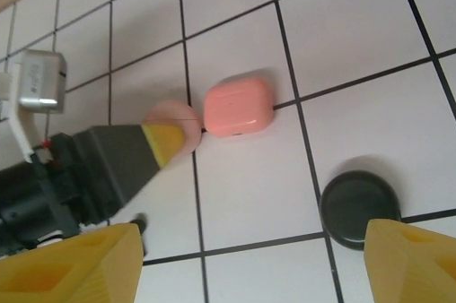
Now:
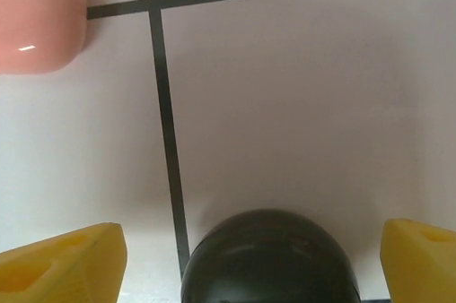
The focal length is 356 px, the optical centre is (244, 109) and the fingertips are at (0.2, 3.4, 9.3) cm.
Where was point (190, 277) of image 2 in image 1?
[330, 204]
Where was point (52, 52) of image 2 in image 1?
[262, 122]
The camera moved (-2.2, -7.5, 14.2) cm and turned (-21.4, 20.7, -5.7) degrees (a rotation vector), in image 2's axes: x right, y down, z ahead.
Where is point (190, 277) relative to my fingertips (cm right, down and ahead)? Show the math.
Same point in image 1: (330, 204)
Lens distortion: small
Corrected for the turn = (330, 204) rotated by (21.4, -20.7, 5.7) degrees = (195, 68)
Disparity in y = 68 - 277 = -209 px
Pixels from centre = 68 - 109 = -41 px
Depth = (focal length * move down - pixels from centre * move ahead) / disparity = (356 * (-7.5) - (-41) * 14.2) / (-209) = (-2670 - (-582.2)) / (-209) = -2087.8 / (-209) = 10.0 cm
Right of the camera = (x - centre x) * depth / focal length = (190 - 244) * 10.0 / 356 = -1.5 cm
Down from the camera = (y - centre y) * depth / focal length = (277 - 109) * 10.0 / 356 = 4.7 cm
Offset = (right, down, depth) - fingertips = (-1.5, 4.7, 10.0) - (0.2, 3.4, 9.3) = (-1.7, 1.3, 0.7) cm
If I closed now, would that point be between the fingertips? maybe
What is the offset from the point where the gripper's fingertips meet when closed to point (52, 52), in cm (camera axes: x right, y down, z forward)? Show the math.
Same point in image 1: (262, 122)
Lens distortion: small
Corrected for the turn = (262, 122) rotated by (21.4, -20.7, 5.7) degrees = (131, -25)
Disparity in x = 131 - 52 = 79 px
Pixels from centre = 131 - 244 = -113 px
Depth = (focal length * move right - pixels from centre * move ahead) / disparity = (356 * (-2.2) - (-113) * 14.2) / 79 = (-783.2 - (-1604.6)) / 79 = 821.4 / 79 = 10.4 cm
Right of the camera = (x - centre x) * depth / focal length = (52 - 244) * 10.4 / 356 = -5.6 cm
Down from the camera = (y - centre y) * depth / focal length = (52 - 109) * 10.4 / 356 = -1.7 cm
Offset = (right, down, depth) - fingertips = (-5.6, -1.7, 10.4) - (0.2, 3.4, 9.3) = (-5.8, -5.1, 1.1) cm
If I closed now, would that point be between the fingertips? no
